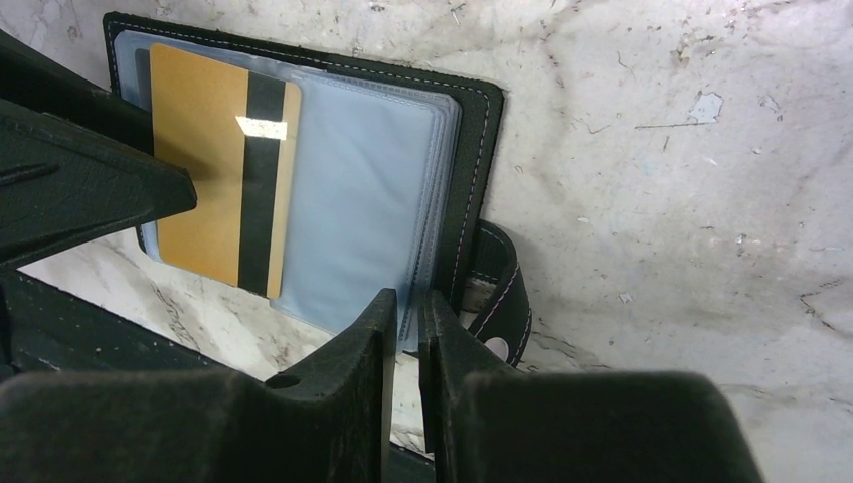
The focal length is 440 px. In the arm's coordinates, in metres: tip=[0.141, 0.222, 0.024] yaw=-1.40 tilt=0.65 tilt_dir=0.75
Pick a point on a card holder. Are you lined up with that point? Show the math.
Card holder: at (454, 240)
Spot straight below the gripper: (425, 281)
Error right in the picture ≈ 0.014 m
Error up in the picture ≈ 0.020 m
Picture right, in the arm's axes = (cos(yaw), sin(yaw)) = (cos(-1.40), sin(-1.40)) = (0.170, -0.985)
Picture up, in the arm's axes = (-sin(yaw), cos(yaw)) = (0.985, 0.170)
Move = error right × picture right + error up × picture up = 0.014 × (0.170, -0.985) + 0.020 × (0.985, 0.170) = (0.022, -0.010) m
Goal = tip + move = (0.141, 0.222) + (0.022, -0.010) = (0.163, 0.212) m
Distance to move = √(0.022² + (-0.010)²) = 0.024 m
Lined up (within 0.02 m)? 0.024 ≥ 0.02, so no
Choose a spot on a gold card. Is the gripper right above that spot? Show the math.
Gold card: at (226, 110)
Spot straight below the gripper: (425, 281)
Error right in the picture ≈ -0.067 m
Error up in the picture ≈ 0.060 m
Picture right, in the arm's axes = (cos(yaw), sin(yaw)) = (cos(-1.40), sin(-1.40)) = (0.170, -0.985)
Picture up, in the arm's axes = (-sin(yaw), cos(yaw)) = (0.985, 0.170)
Move = error right × picture right + error up × picture up = -0.067 × (0.170, -0.985) + 0.060 × (0.985, 0.170) = (0.048, 0.076) m
Goal = tip + move = (0.141, 0.222) + (0.048, 0.076) = (0.189, 0.298) m
Distance to move = √(0.048² + 0.076²) = 0.090 m
Lined up (within 0.02 m)? 0.090 ≥ 0.02, so no
